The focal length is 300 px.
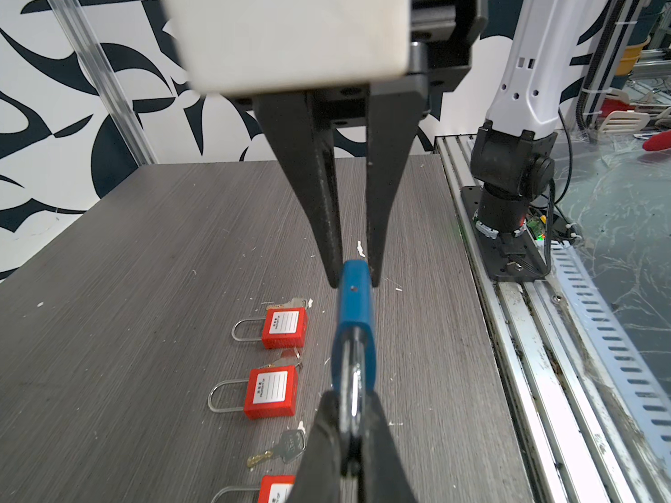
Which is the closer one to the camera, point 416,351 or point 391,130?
point 391,130

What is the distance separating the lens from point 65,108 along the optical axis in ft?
2.018

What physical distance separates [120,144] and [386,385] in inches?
31.57

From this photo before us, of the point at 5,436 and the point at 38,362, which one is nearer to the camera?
the point at 5,436

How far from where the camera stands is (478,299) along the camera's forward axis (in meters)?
0.370

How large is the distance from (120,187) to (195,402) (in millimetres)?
566

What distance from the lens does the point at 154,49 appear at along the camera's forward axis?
2.093 feet

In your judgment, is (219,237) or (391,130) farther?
(219,237)

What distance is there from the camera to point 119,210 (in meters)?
0.617

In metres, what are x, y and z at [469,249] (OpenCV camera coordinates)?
(0.195, -0.004, 0.430)

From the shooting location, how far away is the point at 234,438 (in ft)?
0.958

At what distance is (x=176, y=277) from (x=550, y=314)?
495 mm

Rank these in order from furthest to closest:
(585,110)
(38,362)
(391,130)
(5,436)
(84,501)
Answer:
(585,110)
(38,362)
(5,436)
(84,501)
(391,130)

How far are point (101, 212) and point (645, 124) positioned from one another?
1122 mm

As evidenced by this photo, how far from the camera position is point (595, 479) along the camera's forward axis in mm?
237

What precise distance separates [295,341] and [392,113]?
286 millimetres

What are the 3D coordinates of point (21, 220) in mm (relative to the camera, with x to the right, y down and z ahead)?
(-546, -52, 547)

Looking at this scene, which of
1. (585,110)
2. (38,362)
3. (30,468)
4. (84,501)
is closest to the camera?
(84,501)

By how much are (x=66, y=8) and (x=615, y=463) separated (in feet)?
3.350

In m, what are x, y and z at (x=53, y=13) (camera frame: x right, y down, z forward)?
(-0.544, -0.429, 0.587)

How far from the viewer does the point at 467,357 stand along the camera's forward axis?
31.9 cm

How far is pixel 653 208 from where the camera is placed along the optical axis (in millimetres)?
430

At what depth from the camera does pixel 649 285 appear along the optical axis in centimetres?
34.3
